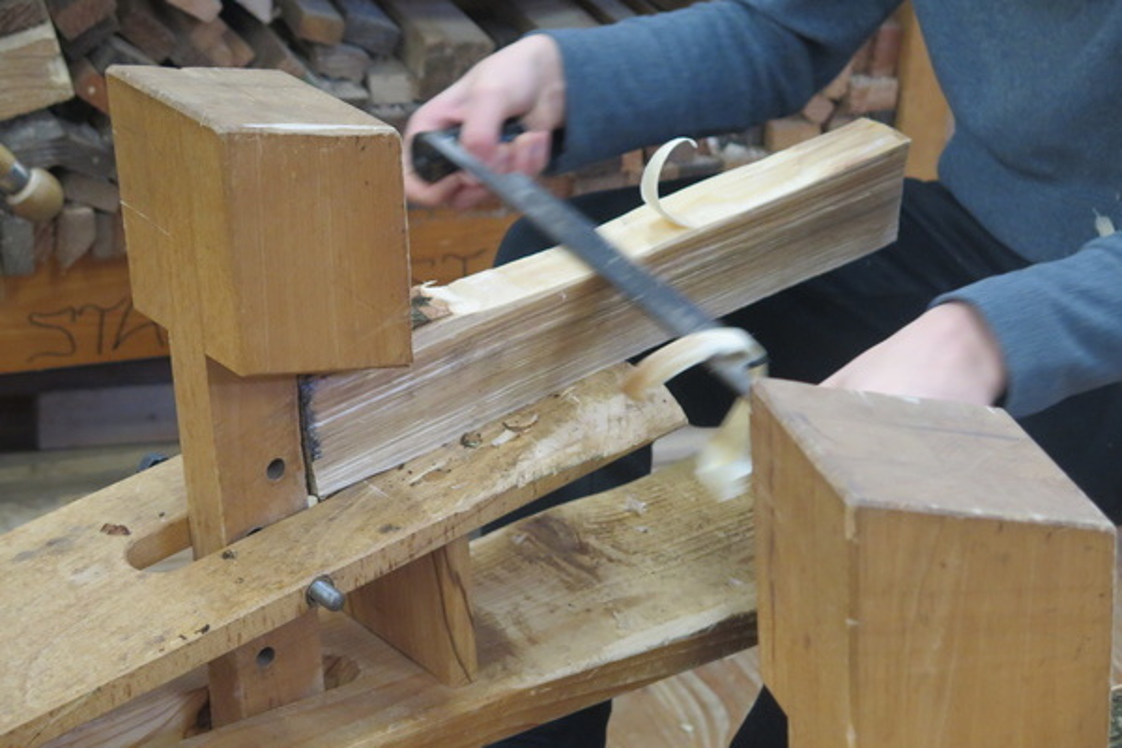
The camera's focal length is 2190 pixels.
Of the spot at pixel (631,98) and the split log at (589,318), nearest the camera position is the split log at (589,318).
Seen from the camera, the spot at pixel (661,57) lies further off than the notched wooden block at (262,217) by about 456 mm.
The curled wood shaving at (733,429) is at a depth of 1126 mm.
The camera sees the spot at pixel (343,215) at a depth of 1114 mm.
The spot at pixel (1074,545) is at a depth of 967 mm.
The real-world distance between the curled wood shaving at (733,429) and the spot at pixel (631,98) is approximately 461 mm.
